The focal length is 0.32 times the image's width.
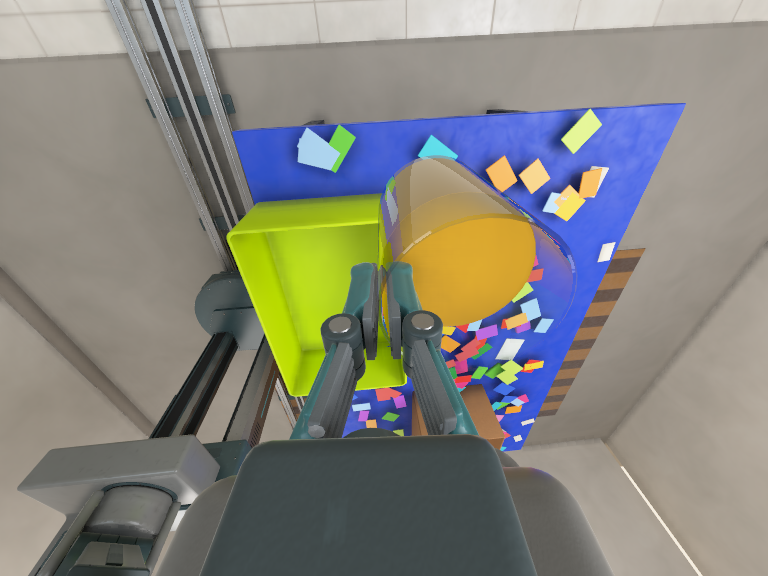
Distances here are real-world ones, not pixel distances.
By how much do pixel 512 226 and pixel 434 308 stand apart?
0.07m

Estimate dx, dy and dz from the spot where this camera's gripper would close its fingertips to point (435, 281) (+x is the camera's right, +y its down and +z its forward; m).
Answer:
(0.031, -0.009, 0.026)

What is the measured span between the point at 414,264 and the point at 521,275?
0.06 meters

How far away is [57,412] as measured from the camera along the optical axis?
149.1cm

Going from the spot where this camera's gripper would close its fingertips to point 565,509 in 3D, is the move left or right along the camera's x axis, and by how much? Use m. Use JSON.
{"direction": "right", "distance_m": 0.030}

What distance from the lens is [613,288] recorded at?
1692 millimetres

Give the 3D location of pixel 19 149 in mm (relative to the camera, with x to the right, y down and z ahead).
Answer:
(-1394, -530, 1053)

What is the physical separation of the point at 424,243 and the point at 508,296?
0.214 ft

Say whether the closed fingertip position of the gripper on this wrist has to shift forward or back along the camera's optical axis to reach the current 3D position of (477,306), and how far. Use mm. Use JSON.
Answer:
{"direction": "forward", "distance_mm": 37}

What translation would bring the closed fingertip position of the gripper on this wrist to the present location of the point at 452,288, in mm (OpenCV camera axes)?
(42, -4, 29)

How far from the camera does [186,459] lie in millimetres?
656

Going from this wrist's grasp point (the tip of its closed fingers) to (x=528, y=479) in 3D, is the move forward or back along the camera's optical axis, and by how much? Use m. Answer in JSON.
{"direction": "back", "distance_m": 0.088}

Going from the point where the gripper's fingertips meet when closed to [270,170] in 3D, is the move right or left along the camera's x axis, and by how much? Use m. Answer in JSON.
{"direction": "left", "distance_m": 0.210}

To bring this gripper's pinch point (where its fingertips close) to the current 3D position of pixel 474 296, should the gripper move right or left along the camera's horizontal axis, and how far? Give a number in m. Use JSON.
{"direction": "right", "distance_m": 0.056}

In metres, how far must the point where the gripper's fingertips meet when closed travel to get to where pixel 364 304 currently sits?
0.03

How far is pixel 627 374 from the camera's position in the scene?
7.333 ft

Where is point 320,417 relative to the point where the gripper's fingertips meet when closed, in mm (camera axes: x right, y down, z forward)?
(-16, 30, -63)

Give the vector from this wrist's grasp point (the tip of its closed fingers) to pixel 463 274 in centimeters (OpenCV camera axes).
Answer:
(4.7, -1.2, 2.3)

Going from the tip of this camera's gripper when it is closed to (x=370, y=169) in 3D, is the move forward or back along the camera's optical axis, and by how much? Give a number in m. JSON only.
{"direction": "forward", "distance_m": 0.387}

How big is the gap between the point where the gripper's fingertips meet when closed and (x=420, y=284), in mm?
36
